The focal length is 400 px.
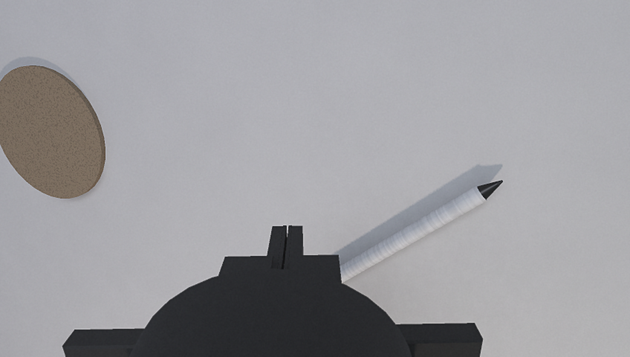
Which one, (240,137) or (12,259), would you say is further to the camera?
(12,259)

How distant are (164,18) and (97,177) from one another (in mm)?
129

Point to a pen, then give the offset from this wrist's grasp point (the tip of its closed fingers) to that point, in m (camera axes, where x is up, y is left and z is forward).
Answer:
(418, 229), offset (-0.005, -0.068, 0.083)

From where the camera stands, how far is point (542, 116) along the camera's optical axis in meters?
0.200

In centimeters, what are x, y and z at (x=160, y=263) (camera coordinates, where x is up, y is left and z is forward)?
(-6.5, 11.9, 30.9)

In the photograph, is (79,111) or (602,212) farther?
(79,111)

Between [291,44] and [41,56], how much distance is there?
7.30 inches

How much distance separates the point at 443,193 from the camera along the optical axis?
0.746 ft

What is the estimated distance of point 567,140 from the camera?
0.201m

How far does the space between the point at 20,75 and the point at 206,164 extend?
15.2cm

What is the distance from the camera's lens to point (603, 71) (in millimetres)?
187

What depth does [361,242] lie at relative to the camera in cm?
25.2

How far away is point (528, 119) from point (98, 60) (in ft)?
0.866

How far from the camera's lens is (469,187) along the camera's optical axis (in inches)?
8.74

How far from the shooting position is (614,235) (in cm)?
20.8

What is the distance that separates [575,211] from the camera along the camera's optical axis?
21.0 cm

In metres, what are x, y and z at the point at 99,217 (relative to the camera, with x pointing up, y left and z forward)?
(-0.030, 0.168, 0.312)

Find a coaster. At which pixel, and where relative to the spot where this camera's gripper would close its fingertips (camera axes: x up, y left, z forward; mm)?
[50,132], offset (58, 183, 148)
